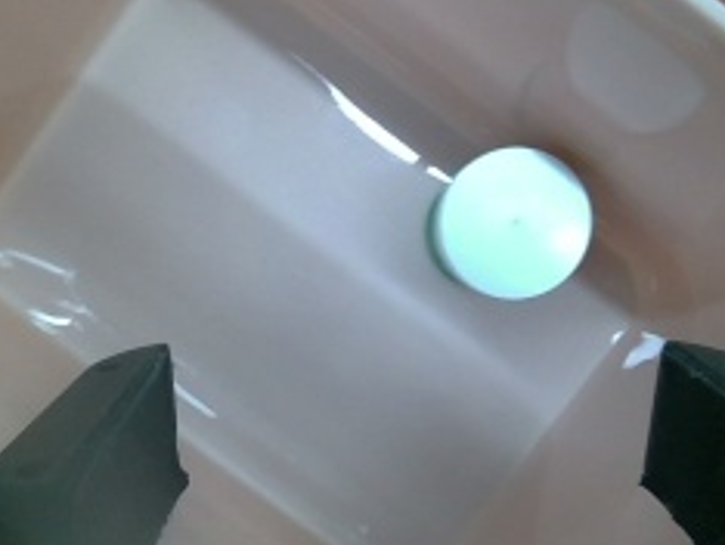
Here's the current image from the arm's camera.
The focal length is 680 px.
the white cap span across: 4.1 cm.
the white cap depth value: 17.5 cm.
